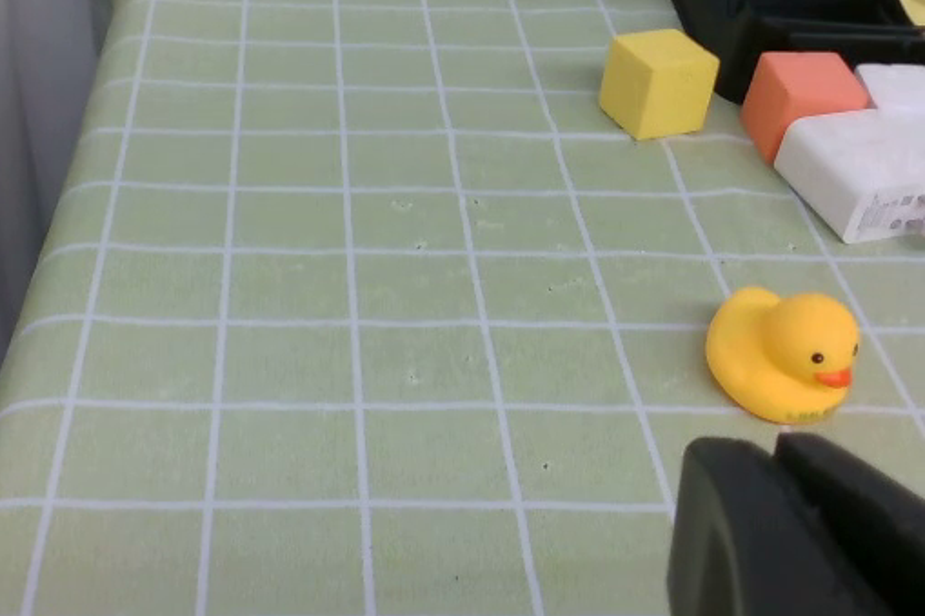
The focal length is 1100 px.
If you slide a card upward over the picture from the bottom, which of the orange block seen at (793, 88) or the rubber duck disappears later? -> the orange block
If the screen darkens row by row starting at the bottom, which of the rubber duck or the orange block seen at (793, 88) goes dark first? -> the rubber duck
